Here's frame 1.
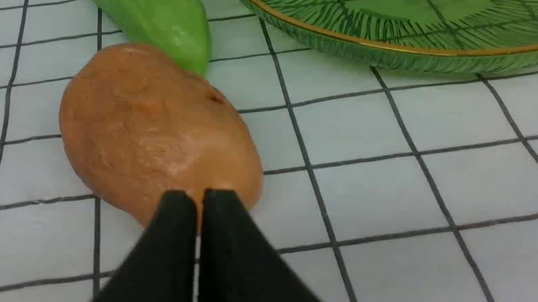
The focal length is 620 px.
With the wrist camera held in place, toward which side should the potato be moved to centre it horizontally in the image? right
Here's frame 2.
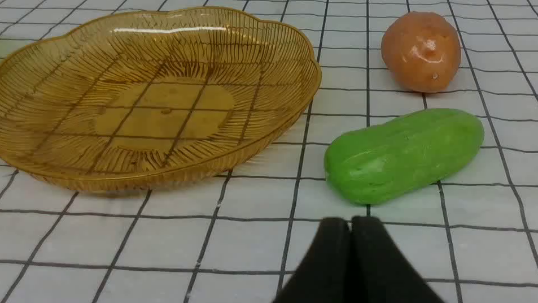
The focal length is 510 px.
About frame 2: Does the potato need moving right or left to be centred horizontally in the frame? left
